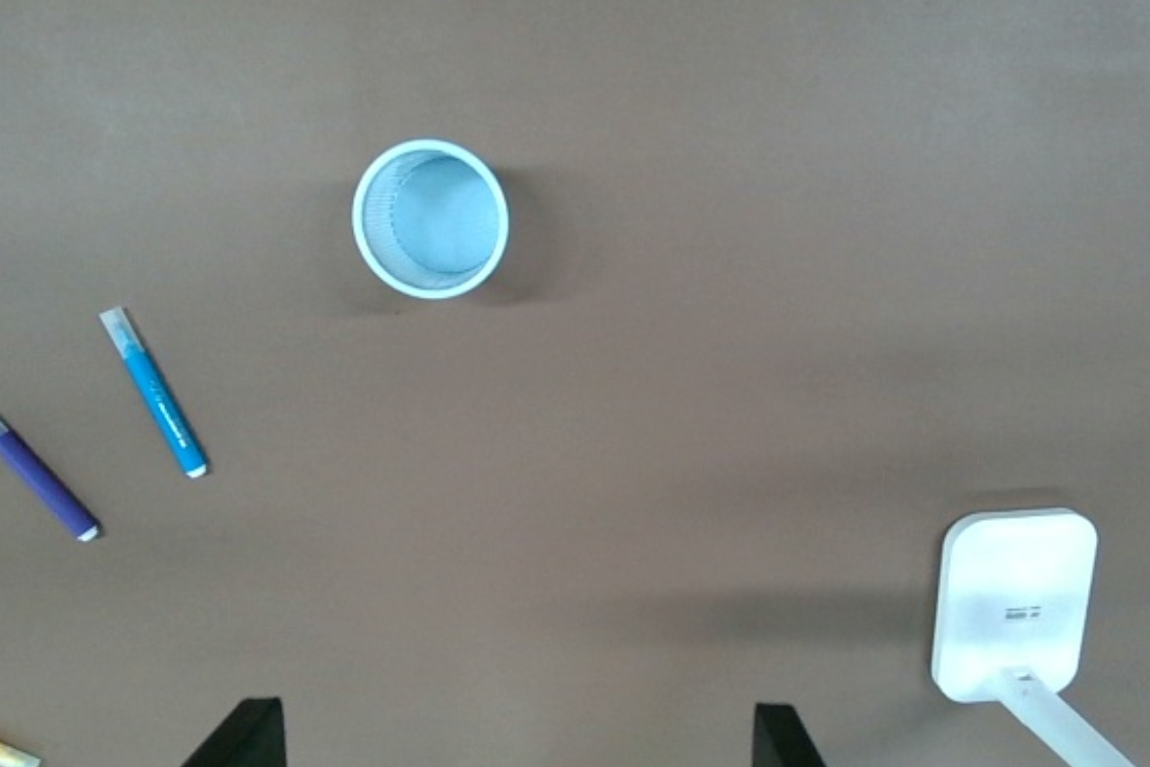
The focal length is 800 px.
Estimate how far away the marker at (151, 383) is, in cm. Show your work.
Physical span ≈ 13.4 cm
Edges: (111, 310), (202, 476)
Span in the image = √((202 - 111)² + (476 - 310)²) = 189 px
Depth = focal length × physical span / span in the image = 800 × 13.4 / 189 = 56.7 cm
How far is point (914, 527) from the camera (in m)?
0.636
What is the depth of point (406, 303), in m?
0.571
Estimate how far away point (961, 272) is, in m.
0.579
